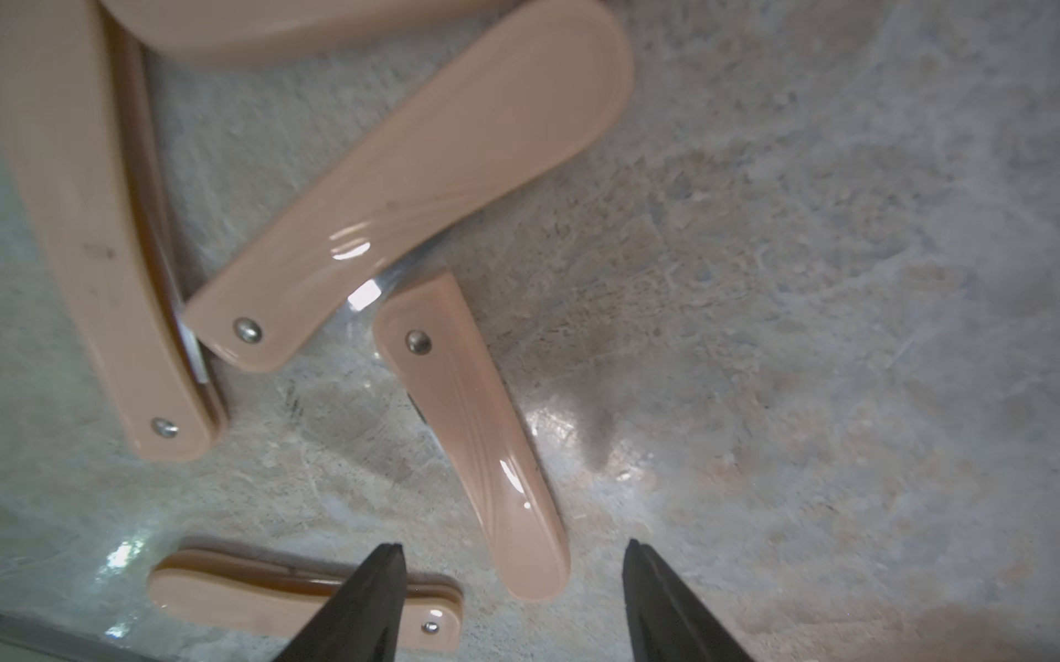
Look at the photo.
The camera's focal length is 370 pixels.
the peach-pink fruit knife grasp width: 21 mm
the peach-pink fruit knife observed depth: 95 mm
